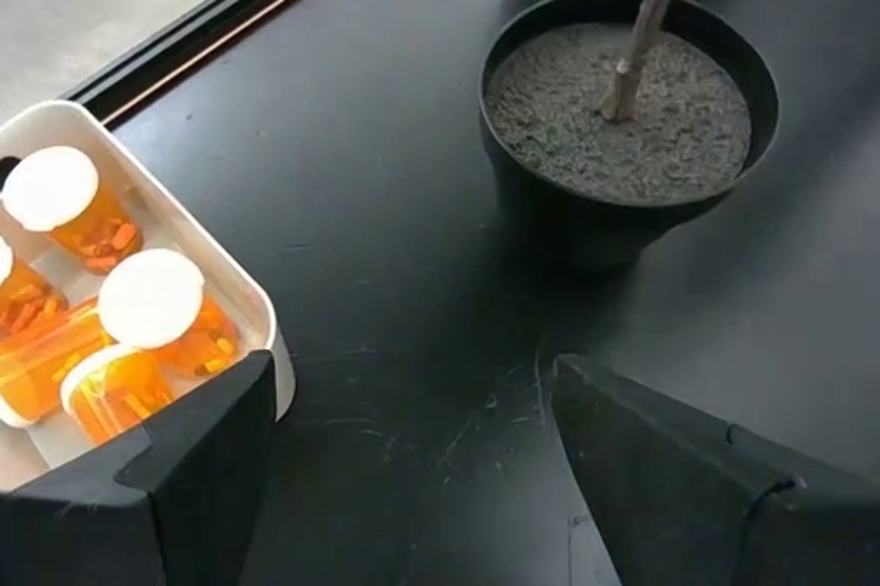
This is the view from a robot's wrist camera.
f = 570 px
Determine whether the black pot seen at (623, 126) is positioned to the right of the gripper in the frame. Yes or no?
Yes.

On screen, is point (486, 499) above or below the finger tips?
Below.

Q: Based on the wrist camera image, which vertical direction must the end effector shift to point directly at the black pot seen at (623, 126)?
Up.

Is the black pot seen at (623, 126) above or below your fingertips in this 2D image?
Above.

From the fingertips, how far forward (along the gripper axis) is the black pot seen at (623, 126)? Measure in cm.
~15.7 centimetres.

